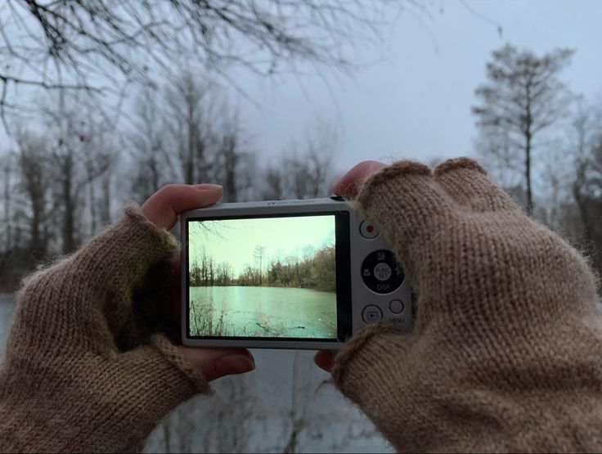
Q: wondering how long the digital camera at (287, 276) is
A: Approx. 89 mm
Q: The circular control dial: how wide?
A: Approx. 17 mm
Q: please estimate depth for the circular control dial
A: Approx. 267 mm
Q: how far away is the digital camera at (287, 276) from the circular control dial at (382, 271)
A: Approx. 39 mm
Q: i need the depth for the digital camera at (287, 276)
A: Approx. 280 mm
